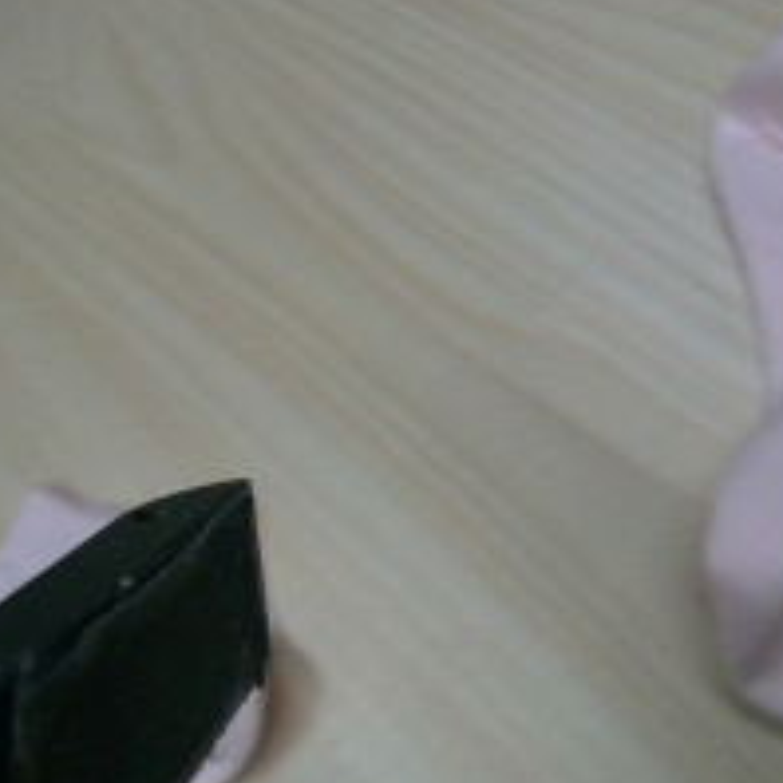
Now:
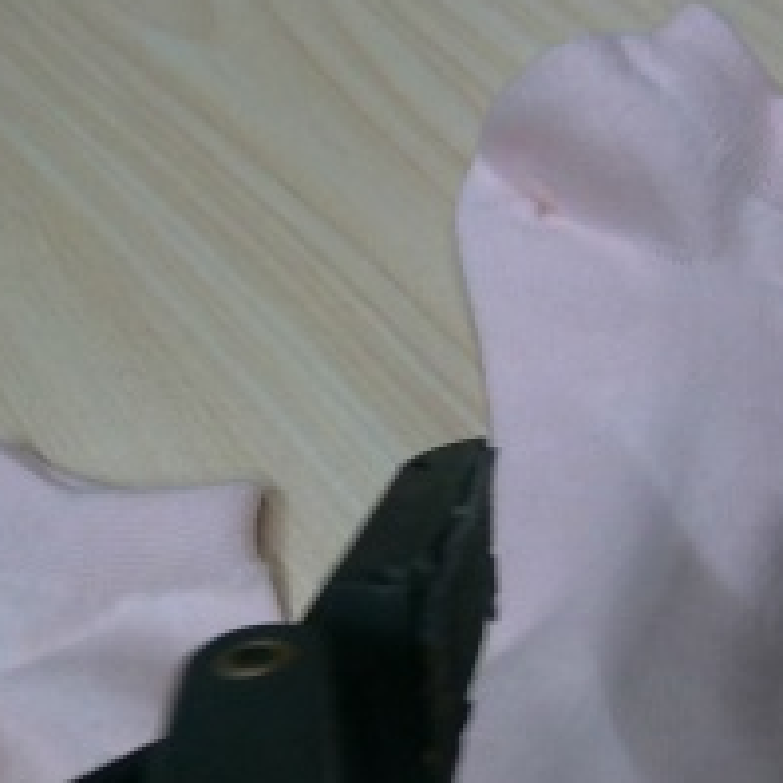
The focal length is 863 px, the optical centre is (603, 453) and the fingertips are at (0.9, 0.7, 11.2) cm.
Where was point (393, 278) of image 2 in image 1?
[329, 337]
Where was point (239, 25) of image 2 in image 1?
[197, 152]
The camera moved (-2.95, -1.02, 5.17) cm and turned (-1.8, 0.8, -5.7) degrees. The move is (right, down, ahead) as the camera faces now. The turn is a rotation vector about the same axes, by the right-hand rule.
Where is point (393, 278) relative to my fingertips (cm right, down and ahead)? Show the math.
Match in image 1: (329, 337)
Lens distortion: small
With the camera's turn undone = (329, 337) rotated by (1.8, -0.8, 5.7) degrees = (329, 281)
Parallax in x = 329 - 393 = -64 px
Pixels from centre = 329 - 603 = -274 px
Depth = (focal length * move right - pixels from centre * move ahead) / parallax = (863 * (-2.95) - (-274) * 5.17) / (-64) = (-2545.85 - (-1416.58)) / (-64) = -1129.27 / (-64) = 17.6 cm
Right of the camera = (x - centre x) * depth / focal length = (393 - 603) * 17.6 / 863 = -4.3 cm
Down from the camera = (y - centre y) * depth / focal length = (278 - 453) * 17.6 / 863 = -3.6 cm
From the fingertips = (right, down, depth) - fingertips = (-4.3, -3.6, 17.6) - (0.9, 0.7, 11.2) = (-5.2, -4.3, 6.4) cm
Would closing now pinch that exact spot? no
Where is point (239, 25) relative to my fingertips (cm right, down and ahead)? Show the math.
Match in image 1: (197, 152)
Lens distortion: small
With the camera's turn undone = (197, 152) rotated by (1.8, -0.8, 5.7) degrees = (211, 79)
Parallax in y = 79 - 25 = 54 px
Pixels from centre = 79 - 453 = -374 px
Depth = (focal length * move down - pixels from centre * move ahead) / parallax = (863 * (-1.02) - (-374) * 5.17) / 54 = (-880.26 - (-1933.58)) / 54 = 1053.32 / 54 = 19.5 cm
Right of the camera = (x - centre x) * depth / focal length = (239 - 603) * 19.5 / 863 = -8.2 cm
Down from the camera = (y - centre y) * depth / focal length = (25 - 453) * 19.5 / 863 = -9.7 cm
From the fingertips = (right, down, depth) - fingertips = (-8.2, -9.7, 19.5) - (0.9, 0.7, 11.2) = (-9.1, -10.4, 8.3) cm
Would closing now pinch that exact spot? no
